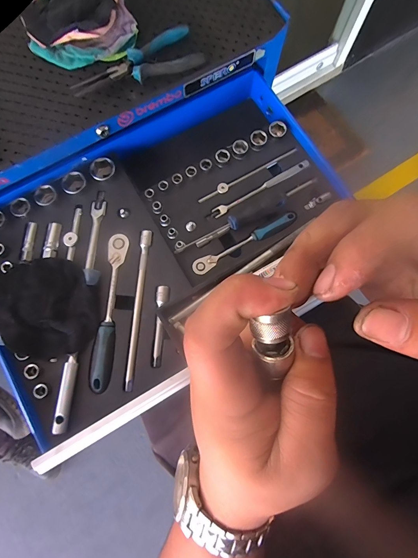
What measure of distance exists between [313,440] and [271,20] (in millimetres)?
594

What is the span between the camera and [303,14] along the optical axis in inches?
75.19

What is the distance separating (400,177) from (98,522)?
235.1 centimetres

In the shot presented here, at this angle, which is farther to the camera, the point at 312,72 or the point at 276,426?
the point at 312,72

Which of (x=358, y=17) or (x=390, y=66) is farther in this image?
(x=390, y=66)

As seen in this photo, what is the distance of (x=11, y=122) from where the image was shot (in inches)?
17.06

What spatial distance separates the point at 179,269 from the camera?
0.467m

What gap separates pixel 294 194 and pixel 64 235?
1.230ft

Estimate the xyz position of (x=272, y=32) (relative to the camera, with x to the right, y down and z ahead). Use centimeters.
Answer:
(9.8, -38.0, 48.7)

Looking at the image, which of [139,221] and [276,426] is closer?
[276,426]

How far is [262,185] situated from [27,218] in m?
0.392

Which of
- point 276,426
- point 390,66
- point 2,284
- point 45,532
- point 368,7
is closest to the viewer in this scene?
point 276,426

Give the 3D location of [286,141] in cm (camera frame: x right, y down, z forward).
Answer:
(13.4, -23.7, 53.4)

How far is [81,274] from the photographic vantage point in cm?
45.4

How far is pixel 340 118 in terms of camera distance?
4.973ft

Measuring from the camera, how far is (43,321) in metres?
0.429

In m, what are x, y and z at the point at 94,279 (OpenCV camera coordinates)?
(-0.175, 0.001, 0.450)

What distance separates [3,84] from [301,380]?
0.583m

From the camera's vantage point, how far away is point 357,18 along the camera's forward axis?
1.447 meters

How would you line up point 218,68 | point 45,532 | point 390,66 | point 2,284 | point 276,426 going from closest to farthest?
point 276,426 → point 2,284 → point 218,68 → point 45,532 → point 390,66

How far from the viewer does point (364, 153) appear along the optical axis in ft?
4.899

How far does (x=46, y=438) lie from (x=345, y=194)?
574 millimetres

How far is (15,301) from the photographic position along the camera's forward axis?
429mm
